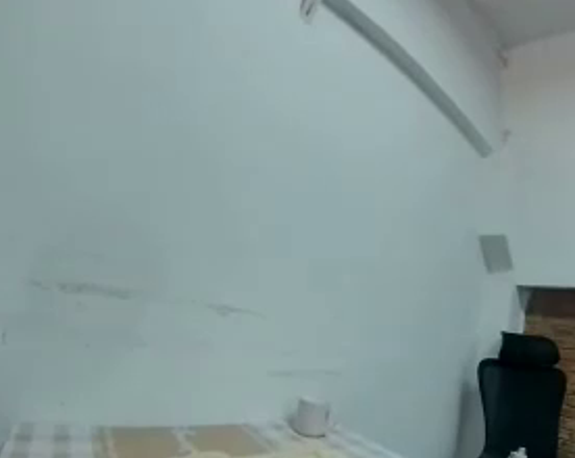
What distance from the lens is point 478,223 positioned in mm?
1519

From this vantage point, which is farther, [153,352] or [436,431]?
[436,431]

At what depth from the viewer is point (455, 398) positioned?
1257 mm

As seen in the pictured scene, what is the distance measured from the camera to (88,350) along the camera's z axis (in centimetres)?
54.9

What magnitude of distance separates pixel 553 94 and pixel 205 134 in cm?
199.4

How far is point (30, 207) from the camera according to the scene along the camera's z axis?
1.777 ft

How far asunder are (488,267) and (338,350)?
1.153 metres

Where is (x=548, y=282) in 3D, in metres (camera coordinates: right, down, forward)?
(1.295, 0.188, 1.262)

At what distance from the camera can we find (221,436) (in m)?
0.590

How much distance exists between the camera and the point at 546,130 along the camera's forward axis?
151.4 cm

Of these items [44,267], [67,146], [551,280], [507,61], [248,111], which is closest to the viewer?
[44,267]

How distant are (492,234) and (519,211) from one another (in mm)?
242

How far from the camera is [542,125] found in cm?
154.1

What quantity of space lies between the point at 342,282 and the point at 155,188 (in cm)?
57.7

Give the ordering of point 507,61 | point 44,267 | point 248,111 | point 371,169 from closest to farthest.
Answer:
point 44,267 → point 248,111 → point 371,169 → point 507,61

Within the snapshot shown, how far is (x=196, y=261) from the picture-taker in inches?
27.83

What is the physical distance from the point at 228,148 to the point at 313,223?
1.000 ft

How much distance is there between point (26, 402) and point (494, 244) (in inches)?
74.94

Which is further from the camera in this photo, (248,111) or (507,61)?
(507,61)

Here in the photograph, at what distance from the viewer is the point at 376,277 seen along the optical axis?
3.354 feet

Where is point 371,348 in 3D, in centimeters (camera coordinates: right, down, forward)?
(28.4, 39.3, 97.0)

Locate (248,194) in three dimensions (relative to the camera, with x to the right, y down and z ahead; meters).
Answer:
(-0.095, -0.087, 0.805)

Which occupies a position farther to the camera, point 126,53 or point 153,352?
point 126,53
